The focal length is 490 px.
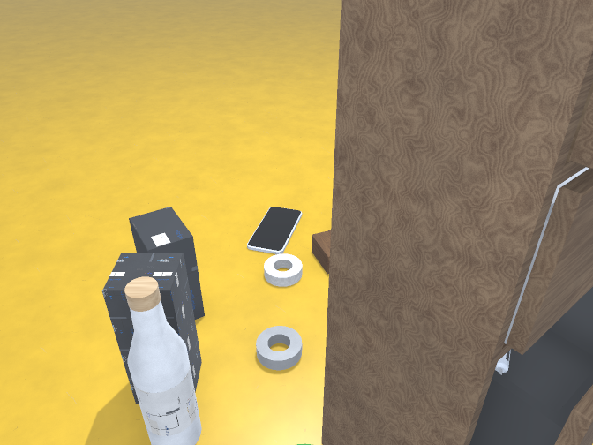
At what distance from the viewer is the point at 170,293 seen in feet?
1.691

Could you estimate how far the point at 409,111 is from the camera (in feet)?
0.964

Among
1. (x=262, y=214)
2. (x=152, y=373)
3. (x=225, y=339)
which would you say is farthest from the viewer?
(x=262, y=214)

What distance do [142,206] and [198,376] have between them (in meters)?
0.472

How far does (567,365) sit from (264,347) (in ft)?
1.219

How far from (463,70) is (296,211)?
28.88 inches

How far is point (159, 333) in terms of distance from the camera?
477mm

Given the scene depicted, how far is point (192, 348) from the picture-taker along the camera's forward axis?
2.026 feet

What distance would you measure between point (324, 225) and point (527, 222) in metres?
0.699

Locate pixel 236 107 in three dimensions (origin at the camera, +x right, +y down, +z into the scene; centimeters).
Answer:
(-18.4, -35.2, 148.9)

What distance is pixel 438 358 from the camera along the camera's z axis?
13.98 inches

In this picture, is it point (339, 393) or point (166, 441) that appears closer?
point (339, 393)

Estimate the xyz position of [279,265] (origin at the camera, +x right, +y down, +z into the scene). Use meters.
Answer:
(-0.030, 0.074, 0.839)

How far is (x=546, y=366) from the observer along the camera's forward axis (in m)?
0.475

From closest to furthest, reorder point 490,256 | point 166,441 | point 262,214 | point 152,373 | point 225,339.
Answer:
point 490,256 → point 152,373 → point 166,441 → point 225,339 → point 262,214

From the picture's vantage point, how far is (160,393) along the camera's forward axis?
50.0 cm

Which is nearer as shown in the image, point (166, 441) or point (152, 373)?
point (152, 373)

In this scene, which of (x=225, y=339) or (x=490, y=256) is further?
(x=225, y=339)

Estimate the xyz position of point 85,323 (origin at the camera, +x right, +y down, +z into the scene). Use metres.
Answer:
(-0.317, 0.152, 0.738)

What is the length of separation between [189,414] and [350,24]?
0.440 m

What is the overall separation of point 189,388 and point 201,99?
3.873 ft

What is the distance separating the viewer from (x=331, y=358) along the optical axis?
1.577 ft

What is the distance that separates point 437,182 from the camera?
297mm
